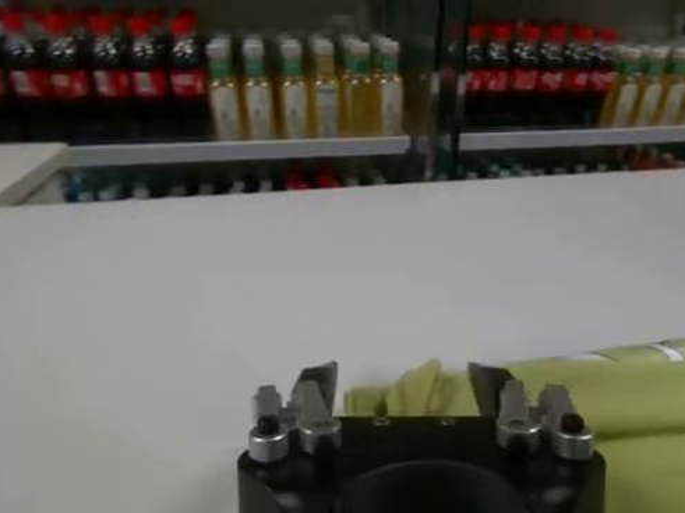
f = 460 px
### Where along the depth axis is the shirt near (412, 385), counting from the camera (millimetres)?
~255 mm

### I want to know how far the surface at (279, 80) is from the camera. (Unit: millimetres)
~993 mm

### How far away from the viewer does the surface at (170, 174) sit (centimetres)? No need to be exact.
~121 cm

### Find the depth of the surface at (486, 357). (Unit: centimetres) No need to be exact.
~29 cm

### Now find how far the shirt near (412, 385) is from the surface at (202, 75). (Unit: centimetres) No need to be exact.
~89 cm

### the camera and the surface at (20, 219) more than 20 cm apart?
yes

